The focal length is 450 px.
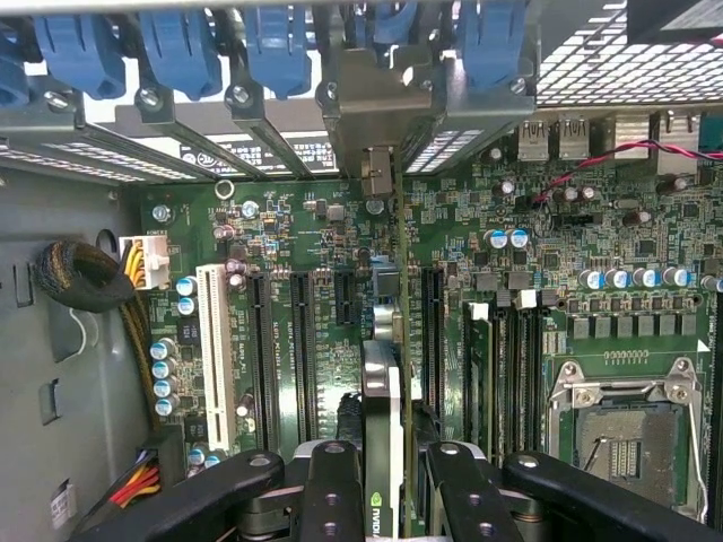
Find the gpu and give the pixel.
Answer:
(382, 388)

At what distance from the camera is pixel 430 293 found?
0.211 meters

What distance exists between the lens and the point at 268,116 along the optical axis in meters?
0.104

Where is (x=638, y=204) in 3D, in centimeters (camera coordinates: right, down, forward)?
(13.2, -3.4, 20.9)

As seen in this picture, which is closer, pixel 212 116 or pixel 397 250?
pixel 212 116

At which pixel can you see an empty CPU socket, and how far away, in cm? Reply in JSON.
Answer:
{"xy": [620, 439], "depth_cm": 21.8}

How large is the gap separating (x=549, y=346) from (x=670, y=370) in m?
0.062

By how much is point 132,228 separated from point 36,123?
11.6 cm

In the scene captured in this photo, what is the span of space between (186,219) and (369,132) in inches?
4.91

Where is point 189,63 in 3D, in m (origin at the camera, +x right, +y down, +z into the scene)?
(-0.033, -0.041, 0.084)

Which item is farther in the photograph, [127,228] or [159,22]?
[127,228]

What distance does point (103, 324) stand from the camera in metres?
0.187

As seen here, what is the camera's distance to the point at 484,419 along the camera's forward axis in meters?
0.216

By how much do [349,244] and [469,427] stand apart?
0.350 ft

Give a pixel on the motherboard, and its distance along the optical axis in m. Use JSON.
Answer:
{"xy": [306, 226], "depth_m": 0.209}

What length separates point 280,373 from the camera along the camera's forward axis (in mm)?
215

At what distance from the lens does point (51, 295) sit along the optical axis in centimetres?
14.8

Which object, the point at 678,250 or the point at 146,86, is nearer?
the point at 146,86

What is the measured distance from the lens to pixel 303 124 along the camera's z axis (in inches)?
4.48

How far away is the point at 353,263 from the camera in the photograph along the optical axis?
0.211 metres
